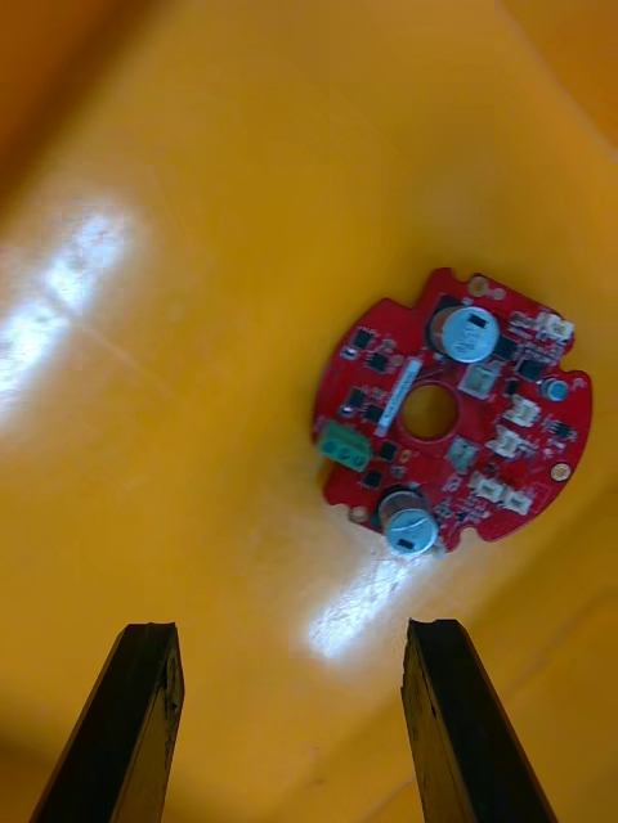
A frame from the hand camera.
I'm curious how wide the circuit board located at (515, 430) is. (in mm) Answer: About 90 mm.
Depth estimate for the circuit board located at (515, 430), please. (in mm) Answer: Roughly 164 mm from the viewpoint.
